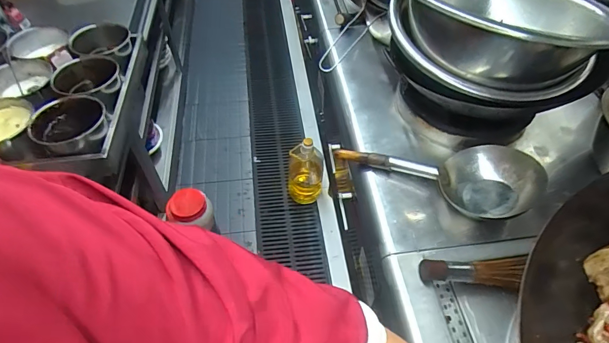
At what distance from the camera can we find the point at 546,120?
40.15 inches

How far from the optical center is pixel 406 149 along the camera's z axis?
0.966 m

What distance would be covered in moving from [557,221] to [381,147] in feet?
1.422

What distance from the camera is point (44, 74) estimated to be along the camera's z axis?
1038 mm

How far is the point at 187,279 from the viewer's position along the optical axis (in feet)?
0.842

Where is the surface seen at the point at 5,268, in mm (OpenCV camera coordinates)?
(-146, 47, 183)

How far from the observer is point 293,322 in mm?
306

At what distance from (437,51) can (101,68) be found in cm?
85.7

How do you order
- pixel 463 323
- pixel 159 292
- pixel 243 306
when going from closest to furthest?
pixel 159 292 < pixel 243 306 < pixel 463 323

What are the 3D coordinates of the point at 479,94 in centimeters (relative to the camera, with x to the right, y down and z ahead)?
(36.7, -16.2, 78.5)

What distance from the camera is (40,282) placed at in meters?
0.193

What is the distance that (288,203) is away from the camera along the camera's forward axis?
1.789m

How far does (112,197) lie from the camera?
266 millimetres

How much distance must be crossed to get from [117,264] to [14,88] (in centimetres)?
106.0

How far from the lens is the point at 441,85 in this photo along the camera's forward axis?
0.815 meters

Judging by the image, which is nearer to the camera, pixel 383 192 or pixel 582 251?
pixel 582 251

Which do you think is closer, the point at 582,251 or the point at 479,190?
the point at 582,251

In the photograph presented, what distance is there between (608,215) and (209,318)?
73.7 cm

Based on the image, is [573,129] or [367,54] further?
[367,54]

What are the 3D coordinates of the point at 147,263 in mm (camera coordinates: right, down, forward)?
(-102, 60, 244)

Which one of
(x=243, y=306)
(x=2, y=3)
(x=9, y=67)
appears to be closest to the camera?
(x=243, y=306)

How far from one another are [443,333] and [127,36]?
45.72 inches

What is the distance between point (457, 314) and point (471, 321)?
29 millimetres
